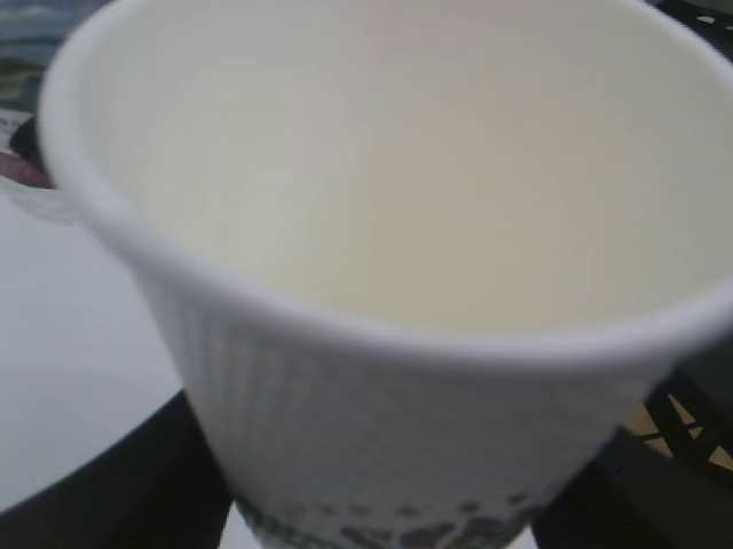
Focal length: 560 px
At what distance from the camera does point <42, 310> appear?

0.38 meters.

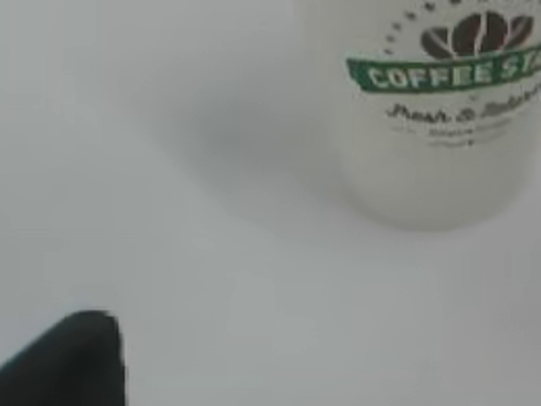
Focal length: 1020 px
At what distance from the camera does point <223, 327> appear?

0.26 meters.

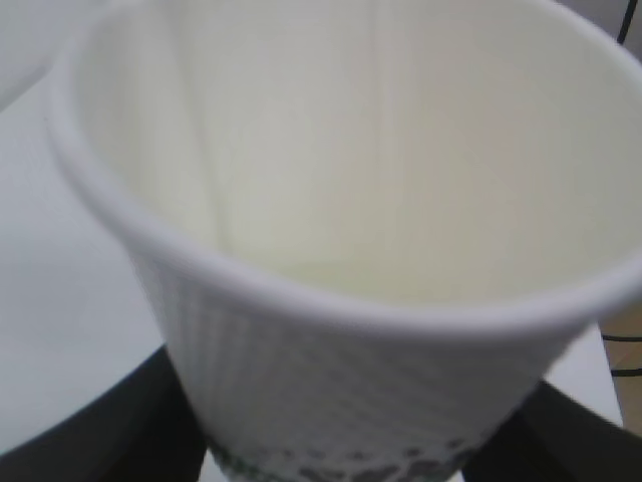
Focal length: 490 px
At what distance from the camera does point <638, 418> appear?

0.67 meters.

